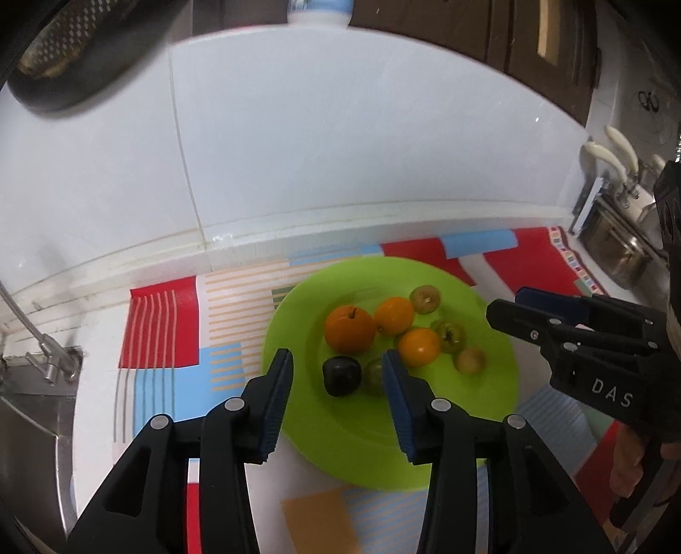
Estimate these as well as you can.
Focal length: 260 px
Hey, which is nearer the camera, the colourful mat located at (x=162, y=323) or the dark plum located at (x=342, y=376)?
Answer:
the dark plum
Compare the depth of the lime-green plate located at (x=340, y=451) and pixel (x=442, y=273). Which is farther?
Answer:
pixel (x=442, y=273)
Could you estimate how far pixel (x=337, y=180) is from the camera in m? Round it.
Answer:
0.24 meters
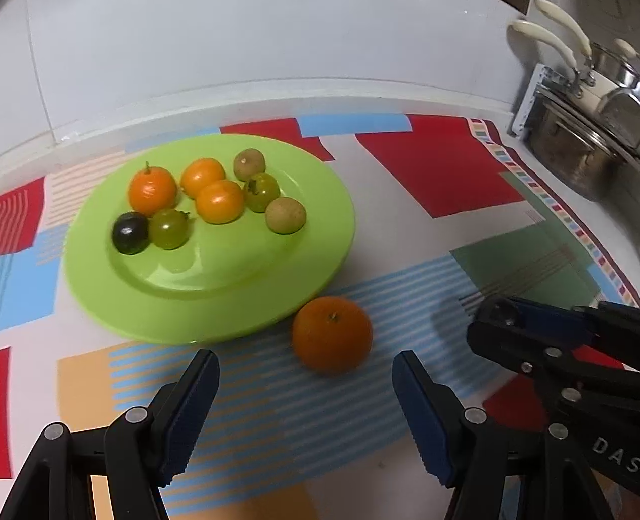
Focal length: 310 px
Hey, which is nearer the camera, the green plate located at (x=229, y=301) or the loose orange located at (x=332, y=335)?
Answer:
the loose orange
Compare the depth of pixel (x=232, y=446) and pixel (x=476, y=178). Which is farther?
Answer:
pixel (x=476, y=178)
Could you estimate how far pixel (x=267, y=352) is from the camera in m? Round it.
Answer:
0.16 meters
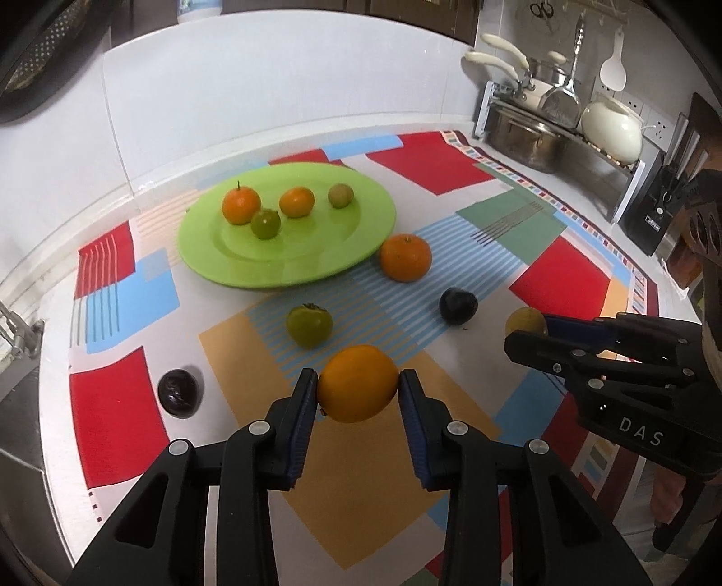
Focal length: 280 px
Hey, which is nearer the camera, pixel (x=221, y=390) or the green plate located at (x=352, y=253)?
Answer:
pixel (x=221, y=390)
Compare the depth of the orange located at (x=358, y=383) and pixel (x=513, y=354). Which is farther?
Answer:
pixel (x=513, y=354)
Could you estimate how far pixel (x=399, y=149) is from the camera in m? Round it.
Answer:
0.41 meters
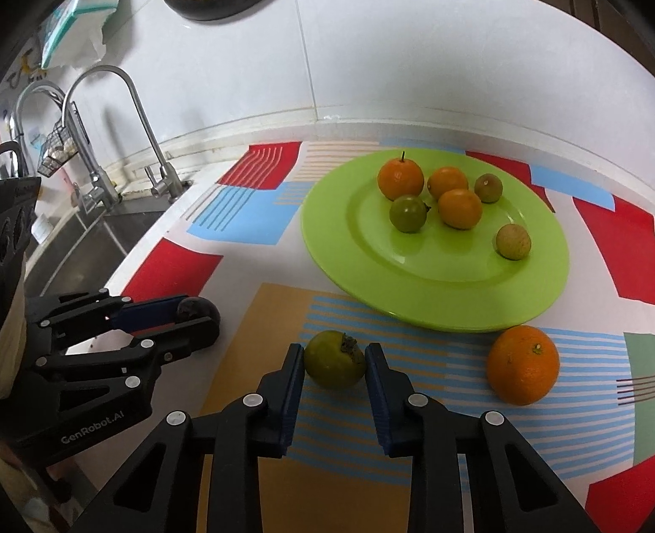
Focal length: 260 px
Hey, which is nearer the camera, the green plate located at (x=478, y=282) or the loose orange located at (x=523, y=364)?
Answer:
the loose orange
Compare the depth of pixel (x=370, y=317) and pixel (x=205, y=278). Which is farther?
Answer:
pixel (x=205, y=278)
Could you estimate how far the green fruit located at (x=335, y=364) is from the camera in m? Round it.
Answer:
0.10 meters
